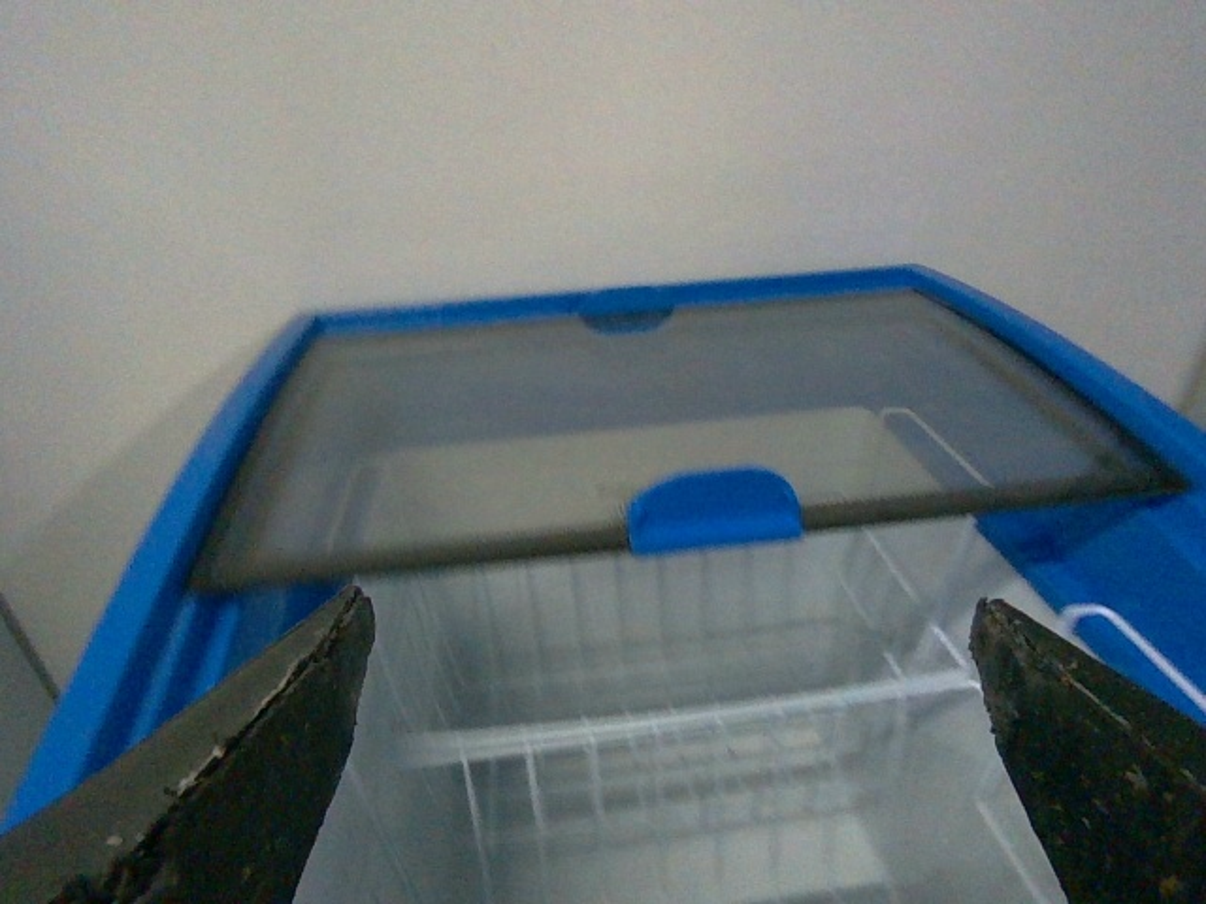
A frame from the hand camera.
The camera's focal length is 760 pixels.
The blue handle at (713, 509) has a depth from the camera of 13.3 inches.
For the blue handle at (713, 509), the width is 1.3 inches.
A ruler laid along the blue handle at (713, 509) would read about 3.0 inches.
